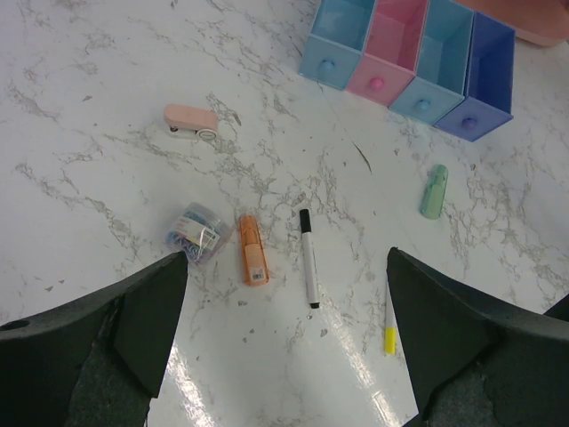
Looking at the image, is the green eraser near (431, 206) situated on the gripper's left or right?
Right.
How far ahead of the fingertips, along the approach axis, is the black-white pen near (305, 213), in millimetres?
About 203 mm.
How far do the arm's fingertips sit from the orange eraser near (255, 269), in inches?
About 10.3 in.
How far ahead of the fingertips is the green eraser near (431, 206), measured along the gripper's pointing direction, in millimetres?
About 232 mm.
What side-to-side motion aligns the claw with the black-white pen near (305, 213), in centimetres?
2.2 cm to the right.
